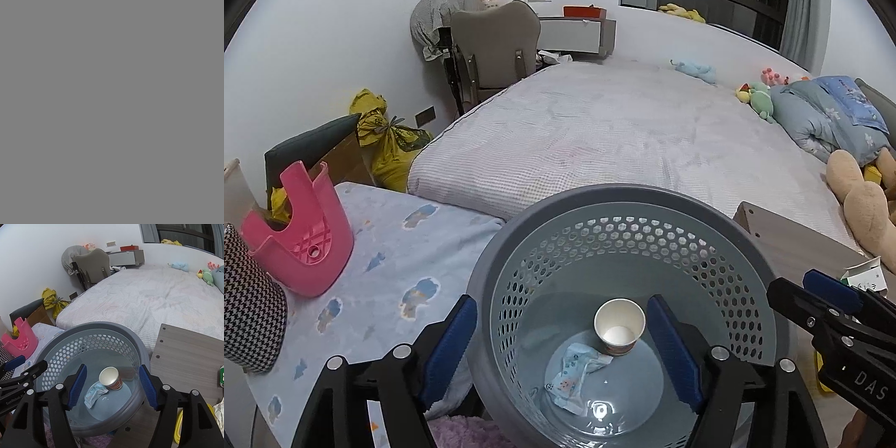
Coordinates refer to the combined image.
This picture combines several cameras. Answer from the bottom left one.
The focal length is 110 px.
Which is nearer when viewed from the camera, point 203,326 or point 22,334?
point 203,326

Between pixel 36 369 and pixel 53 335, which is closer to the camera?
pixel 36 369

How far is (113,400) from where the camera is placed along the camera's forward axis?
31.7 centimetres

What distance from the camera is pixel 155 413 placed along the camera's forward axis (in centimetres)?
12.1

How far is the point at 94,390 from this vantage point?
0.341 m

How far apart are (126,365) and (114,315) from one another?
0.262m

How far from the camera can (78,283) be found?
1.564 metres

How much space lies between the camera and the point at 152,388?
7.7 centimetres

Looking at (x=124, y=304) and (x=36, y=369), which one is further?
(x=124, y=304)

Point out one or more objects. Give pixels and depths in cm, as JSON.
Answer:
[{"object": "crumpled light-blue wrapper", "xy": [96, 394], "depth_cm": 32.4}, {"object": "wooden table", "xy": [190, 353], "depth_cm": 17.5}, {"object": "grey perforated waste basket", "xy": [72, 348], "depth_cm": 30.1}, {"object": "paper cup", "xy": [111, 378], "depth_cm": 32.9}]

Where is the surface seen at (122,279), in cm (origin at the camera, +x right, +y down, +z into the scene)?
(9.9, -51.3, 85.7)

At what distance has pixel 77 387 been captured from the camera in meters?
0.082

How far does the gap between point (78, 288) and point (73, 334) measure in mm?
1621

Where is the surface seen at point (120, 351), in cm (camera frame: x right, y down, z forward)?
(2.4, 4.3, 28.4)

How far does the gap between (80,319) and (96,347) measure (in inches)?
10.54

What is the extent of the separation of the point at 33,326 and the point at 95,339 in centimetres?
85.1

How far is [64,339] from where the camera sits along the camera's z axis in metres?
0.279

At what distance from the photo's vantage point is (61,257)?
1.124 meters
